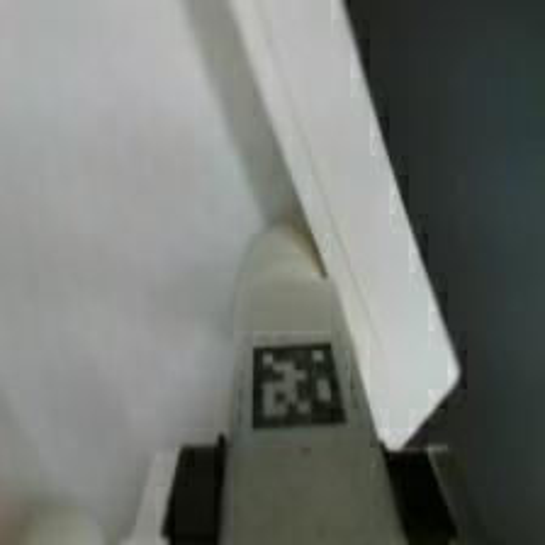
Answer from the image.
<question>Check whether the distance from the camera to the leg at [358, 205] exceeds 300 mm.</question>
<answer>no</answer>
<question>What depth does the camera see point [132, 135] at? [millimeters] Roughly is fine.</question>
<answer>138 mm</answer>
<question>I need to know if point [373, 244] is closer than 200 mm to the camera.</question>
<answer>yes</answer>
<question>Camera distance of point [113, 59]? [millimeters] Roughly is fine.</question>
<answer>133 mm</answer>
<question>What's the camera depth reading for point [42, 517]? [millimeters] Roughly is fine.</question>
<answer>162 mm</answer>
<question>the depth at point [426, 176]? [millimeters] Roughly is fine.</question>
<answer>153 mm</answer>
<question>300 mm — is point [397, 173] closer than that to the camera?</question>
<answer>yes</answer>
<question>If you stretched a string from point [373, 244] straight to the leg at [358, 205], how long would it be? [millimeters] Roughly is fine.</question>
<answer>9 mm</answer>
